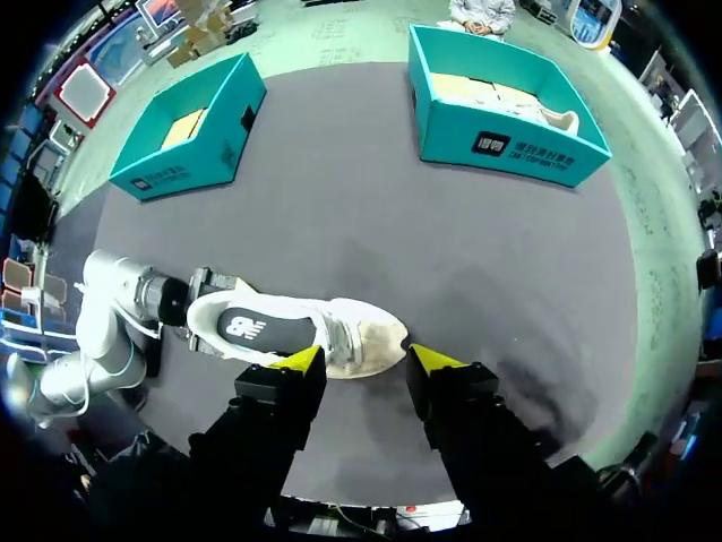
Input: Compare the depth of the shoe located at x=327, y=335 and the surface at x=424, y=208. Which is farther?
Output: The surface at x=424, y=208
Input: Is the gap between the camera and the surface at x=361, y=273 smaller than 18 centimetres?
Output: No
Input: How far away from the viewer does the surface at x=260, y=203 sit?
Output: 38.9 centimetres
Input: Which sits in front relative to the camera, the dark insole located at x=243, y=328 or the surface at x=318, y=170?
Output: The dark insole located at x=243, y=328
Input: Guess how far the surface at x=216, y=337 is from the lens.
Output: 27.6 centimetres
Input: Please report the distance between the lens and the surface at x=493, y=138.
Output: 28.5 centimetres
